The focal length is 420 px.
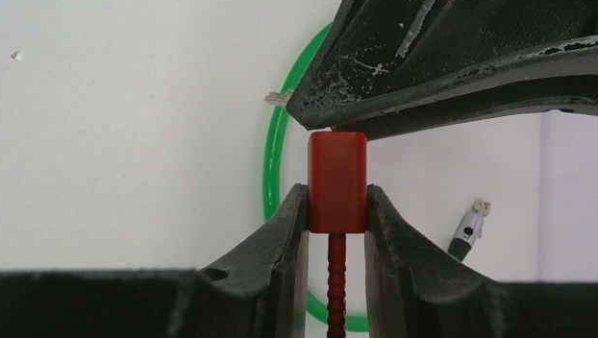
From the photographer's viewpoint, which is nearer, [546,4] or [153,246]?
[546,4]

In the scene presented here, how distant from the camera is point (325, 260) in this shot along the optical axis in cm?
33.5

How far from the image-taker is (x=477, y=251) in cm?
48.2

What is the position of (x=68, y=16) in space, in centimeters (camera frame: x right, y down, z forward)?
(-11.9, -7.9, 22.3)

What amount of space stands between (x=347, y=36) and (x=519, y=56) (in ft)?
0.16

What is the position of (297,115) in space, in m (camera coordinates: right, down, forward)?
(0.000, -0.017, 0.134)

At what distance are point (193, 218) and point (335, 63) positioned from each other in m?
0.17

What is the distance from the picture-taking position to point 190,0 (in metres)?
0.26

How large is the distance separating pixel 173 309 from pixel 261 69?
0.883 feet

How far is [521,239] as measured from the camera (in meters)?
0.56

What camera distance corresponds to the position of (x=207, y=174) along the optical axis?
0.894 feet

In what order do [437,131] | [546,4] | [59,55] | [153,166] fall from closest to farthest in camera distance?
1. [546,4]
2. [59,55]
3. [153,166]
4. [437,131]

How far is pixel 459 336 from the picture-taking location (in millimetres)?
47

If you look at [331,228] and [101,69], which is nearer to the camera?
[331,228]

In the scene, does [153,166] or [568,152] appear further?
[568,152]

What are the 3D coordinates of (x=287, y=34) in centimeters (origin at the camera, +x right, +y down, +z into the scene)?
(-0.8, -10.0, 30.5)

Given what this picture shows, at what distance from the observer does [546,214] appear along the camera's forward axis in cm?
59.7

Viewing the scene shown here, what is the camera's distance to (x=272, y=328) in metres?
0.07

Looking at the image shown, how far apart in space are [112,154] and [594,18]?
0.23m

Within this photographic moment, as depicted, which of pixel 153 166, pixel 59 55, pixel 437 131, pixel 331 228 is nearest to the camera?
pixel 331 228

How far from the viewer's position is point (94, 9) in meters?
0.23

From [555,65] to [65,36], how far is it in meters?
0.23

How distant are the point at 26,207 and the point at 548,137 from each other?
64.2 centimetres
